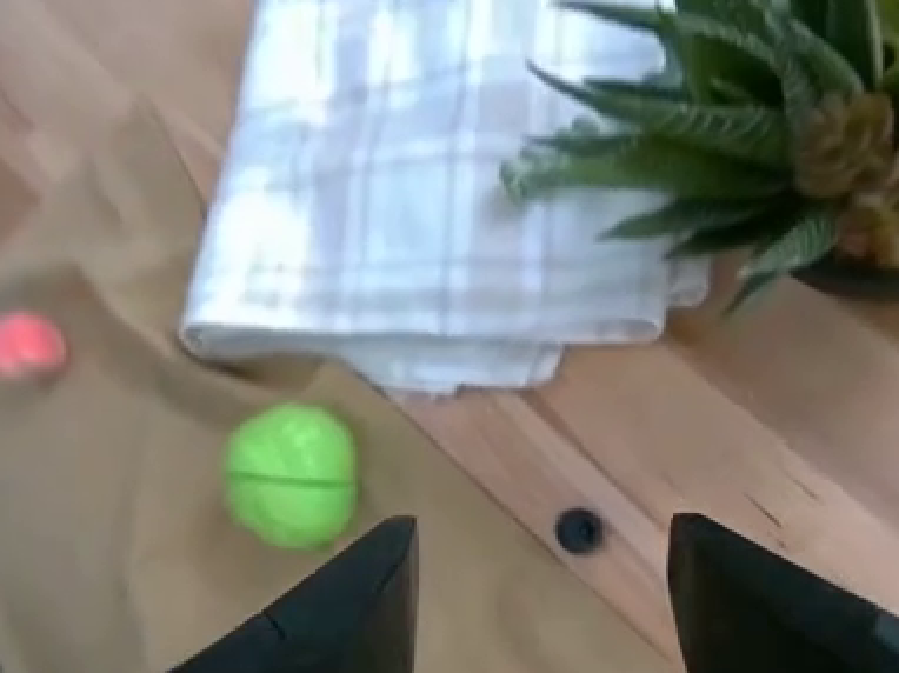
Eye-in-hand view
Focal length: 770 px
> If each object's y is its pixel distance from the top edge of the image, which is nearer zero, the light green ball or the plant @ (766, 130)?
the plant
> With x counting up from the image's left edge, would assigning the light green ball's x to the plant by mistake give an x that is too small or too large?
too small
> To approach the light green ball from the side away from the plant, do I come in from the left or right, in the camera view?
left
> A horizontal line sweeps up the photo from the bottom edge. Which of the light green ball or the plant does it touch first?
the light green ball
